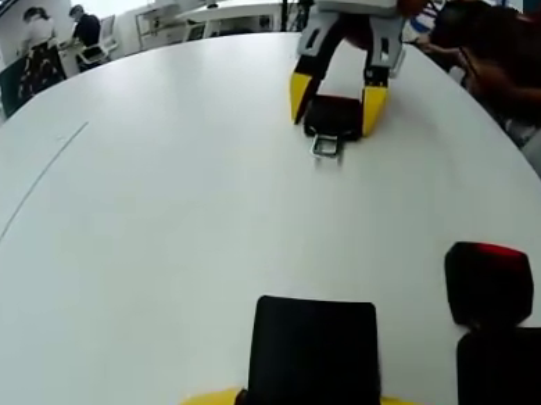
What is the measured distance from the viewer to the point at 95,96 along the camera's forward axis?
0.473 meters

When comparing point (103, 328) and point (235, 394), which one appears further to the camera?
point (103, 328)

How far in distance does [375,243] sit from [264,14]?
72.84 inches

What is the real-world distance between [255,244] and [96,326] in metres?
0.115

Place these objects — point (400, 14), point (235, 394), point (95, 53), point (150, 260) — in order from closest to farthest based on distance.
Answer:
point (235, 394) → point (150, 260) → point (400, 14) → point (95, 53)

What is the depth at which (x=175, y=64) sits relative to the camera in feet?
1.702

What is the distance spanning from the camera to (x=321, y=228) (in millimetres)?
185

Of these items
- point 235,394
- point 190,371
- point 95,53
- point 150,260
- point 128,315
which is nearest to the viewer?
point 235,394

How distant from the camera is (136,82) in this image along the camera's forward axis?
0.474m

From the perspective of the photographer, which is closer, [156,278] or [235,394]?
[235,394]

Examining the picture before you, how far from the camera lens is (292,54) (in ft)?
1.594

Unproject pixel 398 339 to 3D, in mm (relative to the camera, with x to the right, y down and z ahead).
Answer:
(65, 68, 127)

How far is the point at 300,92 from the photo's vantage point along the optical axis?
0.885ft

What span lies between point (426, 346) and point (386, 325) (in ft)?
0.082

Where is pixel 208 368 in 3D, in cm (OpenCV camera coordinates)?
(-3.3, 8.0, 12.6)

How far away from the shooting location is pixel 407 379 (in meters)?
0.111

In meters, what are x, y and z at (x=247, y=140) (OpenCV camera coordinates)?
(-0.022, -0.058, 0.268)

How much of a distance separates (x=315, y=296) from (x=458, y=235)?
113 millimetres

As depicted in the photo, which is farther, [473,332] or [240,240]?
[240,240]

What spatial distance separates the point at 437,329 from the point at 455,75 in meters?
1.109

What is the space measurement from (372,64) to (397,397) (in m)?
0.262

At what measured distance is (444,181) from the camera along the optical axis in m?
0.216

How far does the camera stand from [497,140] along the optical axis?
27.2 cm
